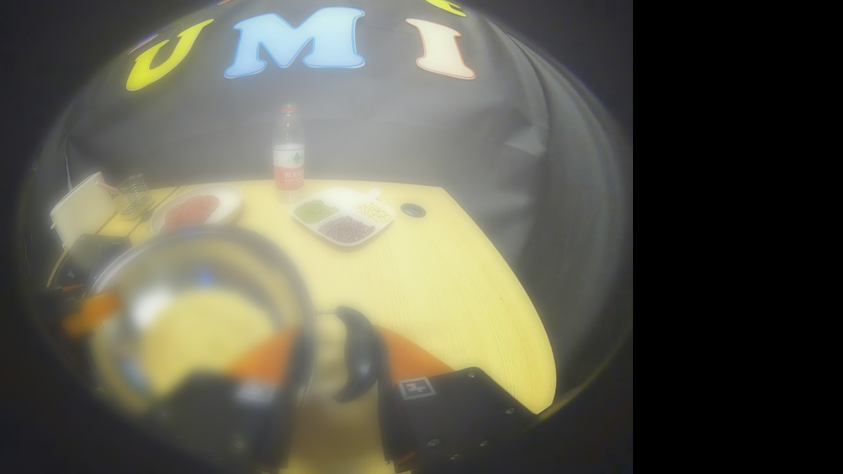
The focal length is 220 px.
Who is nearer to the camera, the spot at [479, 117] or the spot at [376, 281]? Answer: The spot at [376, 281].
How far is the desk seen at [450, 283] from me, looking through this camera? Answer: Roughly 24.5 cm.
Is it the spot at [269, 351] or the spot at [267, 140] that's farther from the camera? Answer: The spot at [267, 140].
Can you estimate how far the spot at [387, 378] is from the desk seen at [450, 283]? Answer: Roughly 23.3 cm.
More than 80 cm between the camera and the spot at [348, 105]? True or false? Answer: False.
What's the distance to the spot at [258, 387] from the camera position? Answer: Roughly 6.3 cm.
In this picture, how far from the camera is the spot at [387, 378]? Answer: Roughly 7.1 cm.
